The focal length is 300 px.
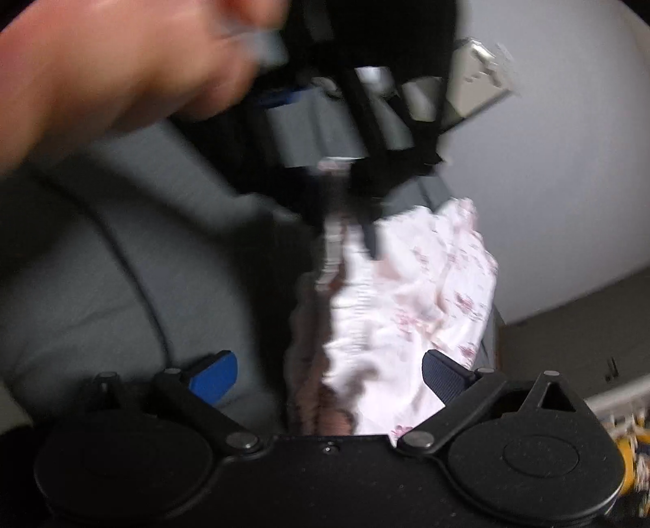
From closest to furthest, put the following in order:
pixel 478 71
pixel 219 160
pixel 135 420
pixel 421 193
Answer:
pixel 135 420, pixel 219 160, pixel 421 193, pixel 478 71

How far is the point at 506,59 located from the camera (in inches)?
39.52

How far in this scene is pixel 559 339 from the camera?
180.2 cm

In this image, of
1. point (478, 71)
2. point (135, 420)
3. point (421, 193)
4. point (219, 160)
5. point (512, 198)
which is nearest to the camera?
point (135, 420)

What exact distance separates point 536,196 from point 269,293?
1939 millimetres

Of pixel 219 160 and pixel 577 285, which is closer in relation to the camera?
pixel 219 160

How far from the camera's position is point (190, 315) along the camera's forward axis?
14.0 cm

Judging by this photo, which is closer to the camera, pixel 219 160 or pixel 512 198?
pixel 219 160

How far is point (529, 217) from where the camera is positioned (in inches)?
63.14

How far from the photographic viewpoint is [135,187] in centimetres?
13.6

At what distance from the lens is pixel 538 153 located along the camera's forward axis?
51.26 inches

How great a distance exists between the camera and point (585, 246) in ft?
5.195

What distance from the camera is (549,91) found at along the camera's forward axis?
1027 mm

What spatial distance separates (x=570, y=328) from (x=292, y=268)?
250.2 cm

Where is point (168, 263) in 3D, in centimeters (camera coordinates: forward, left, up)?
(14.0, 8.2, 0.9)

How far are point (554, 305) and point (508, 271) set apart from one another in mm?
641

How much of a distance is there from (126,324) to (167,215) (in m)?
0.065

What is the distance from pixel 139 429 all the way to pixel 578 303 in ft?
8.950

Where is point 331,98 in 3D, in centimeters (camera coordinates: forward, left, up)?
(35.0, -0.4, 24.4)

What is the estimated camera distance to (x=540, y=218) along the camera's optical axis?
1.583 meters

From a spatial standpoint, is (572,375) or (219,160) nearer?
(219,160)

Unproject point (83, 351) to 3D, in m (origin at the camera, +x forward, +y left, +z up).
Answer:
(0.094, 0.105, -0.030)

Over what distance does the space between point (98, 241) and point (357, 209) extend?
0.126 metres
